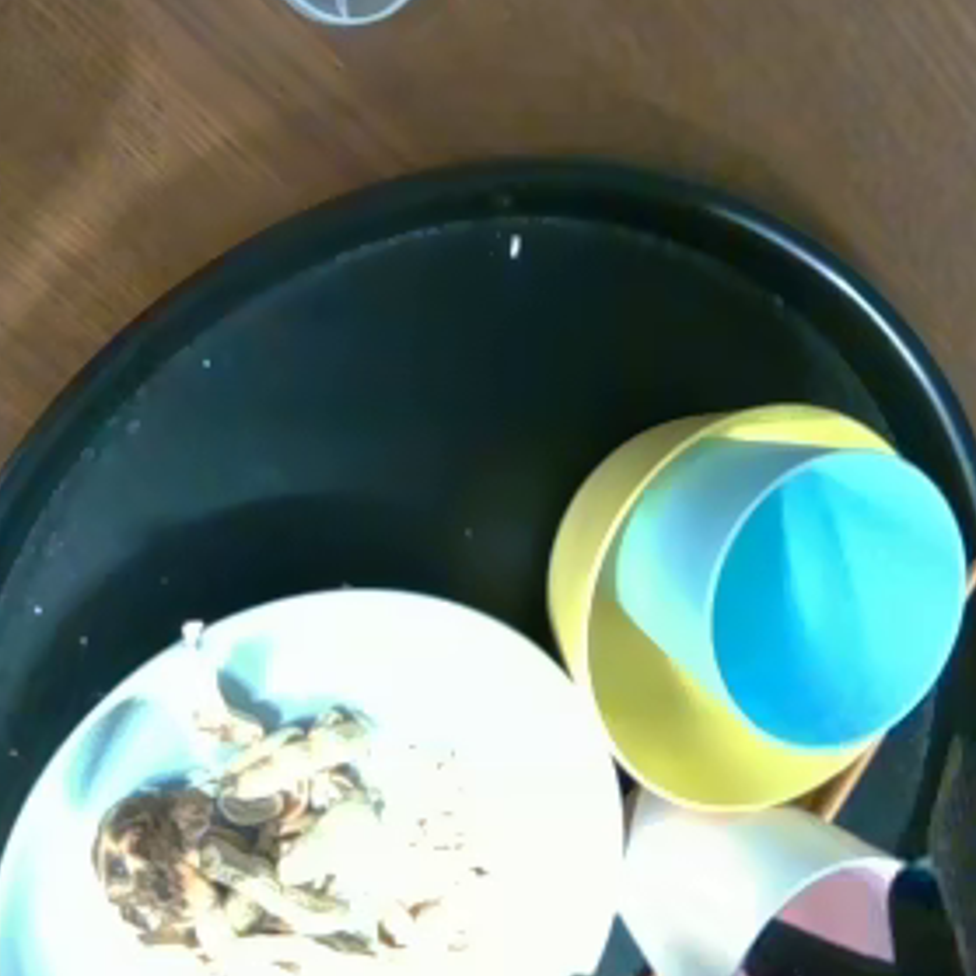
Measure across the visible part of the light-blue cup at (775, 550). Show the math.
True size ~ 8.6 cm
Endpoints: (670, 467), (936, 677)
Apparent size = sqrt((936 - 670)**2 + (677 - 467)**2) = 339 px
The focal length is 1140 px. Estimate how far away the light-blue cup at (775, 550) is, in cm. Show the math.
Depth = focal length * true size / apparent size = 1140 * 8.6 / 339 = 28.9 cm
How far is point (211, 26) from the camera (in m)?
0.30
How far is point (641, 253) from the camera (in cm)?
34.7
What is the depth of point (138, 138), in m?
0.30
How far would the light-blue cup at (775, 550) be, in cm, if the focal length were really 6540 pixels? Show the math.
Depth = focal length * true size / apparent size = 6540 * 8.6 / 339 = 165.9 cm
